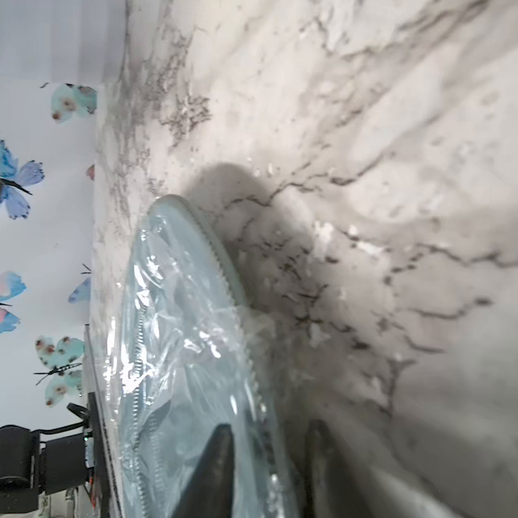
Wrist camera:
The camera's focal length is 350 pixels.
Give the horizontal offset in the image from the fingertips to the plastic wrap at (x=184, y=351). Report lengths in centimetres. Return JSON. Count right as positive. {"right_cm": -3.3}
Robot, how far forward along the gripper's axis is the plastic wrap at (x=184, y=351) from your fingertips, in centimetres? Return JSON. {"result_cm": 4.9}
